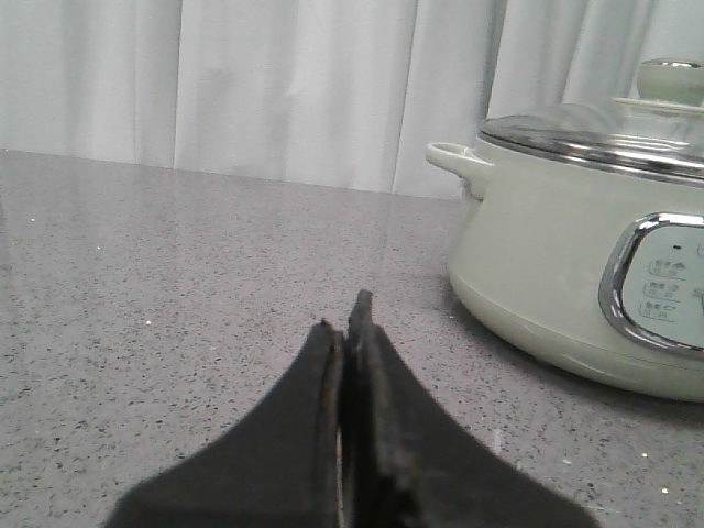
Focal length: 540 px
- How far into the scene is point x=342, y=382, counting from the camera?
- Close to 11.0 centimeters.
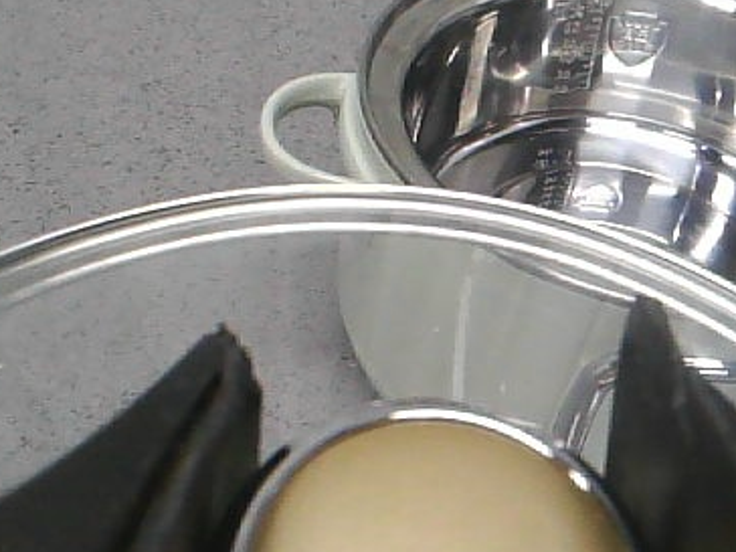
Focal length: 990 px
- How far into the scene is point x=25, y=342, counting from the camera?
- Close to 44.8 centimeters.
